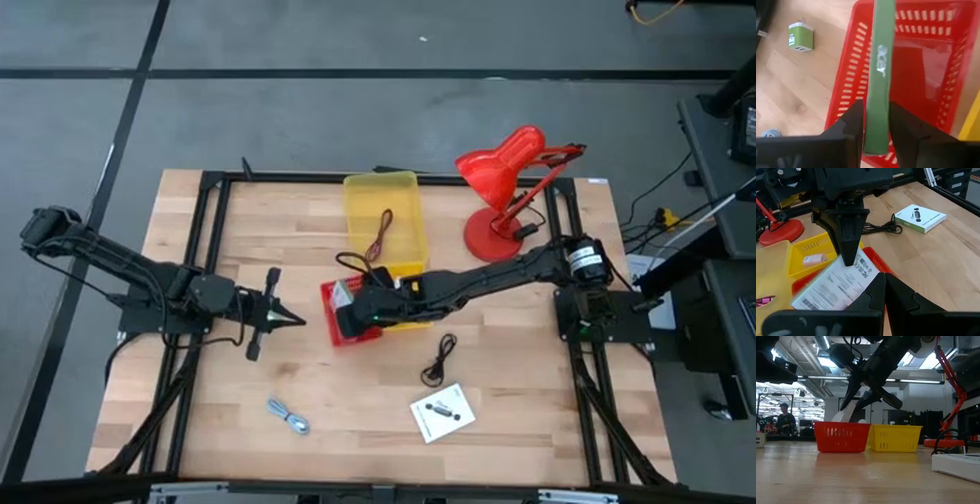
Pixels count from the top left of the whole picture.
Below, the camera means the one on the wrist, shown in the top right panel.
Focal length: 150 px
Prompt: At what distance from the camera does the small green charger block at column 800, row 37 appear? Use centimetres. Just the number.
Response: 24.0

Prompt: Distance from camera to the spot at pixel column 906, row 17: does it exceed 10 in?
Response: nope

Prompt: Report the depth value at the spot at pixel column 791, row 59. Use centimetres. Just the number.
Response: 29.1

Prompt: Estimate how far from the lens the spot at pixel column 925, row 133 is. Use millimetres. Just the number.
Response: 64

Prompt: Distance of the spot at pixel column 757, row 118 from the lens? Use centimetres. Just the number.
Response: 33.0

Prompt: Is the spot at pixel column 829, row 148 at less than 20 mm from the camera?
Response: nope

